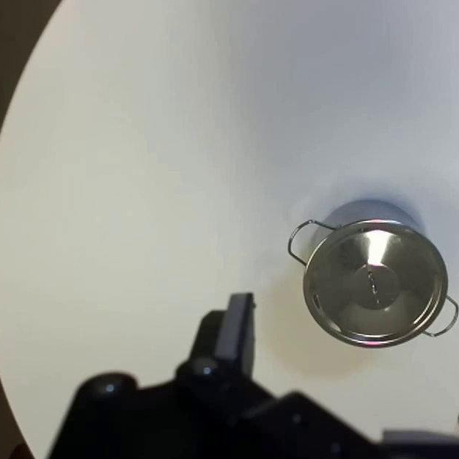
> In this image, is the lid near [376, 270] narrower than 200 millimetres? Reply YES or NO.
YES
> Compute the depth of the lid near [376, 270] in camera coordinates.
36.2 centimetres
